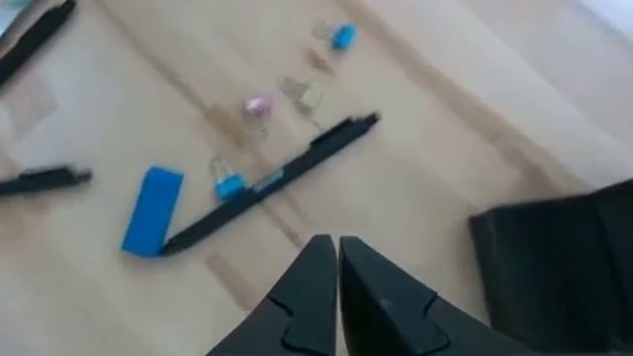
Under 36 cm from the camera, the point at column 44, row 209? Answer yes or no.
=> Yes
distance camera the point at column 563, row 140
[cm]
=> 27.8
What distance separates the point at column 603, row 282 from the camera, in cm?
=> 25.6
Which has the larger distance to the camera, the point at column 409, row 345 or the point at column 445, row 35?
=> point at column 445, row 35
How far does the point at column 603, row 282 sit from the point at column 445, row 35, in cm?
=> 16.4
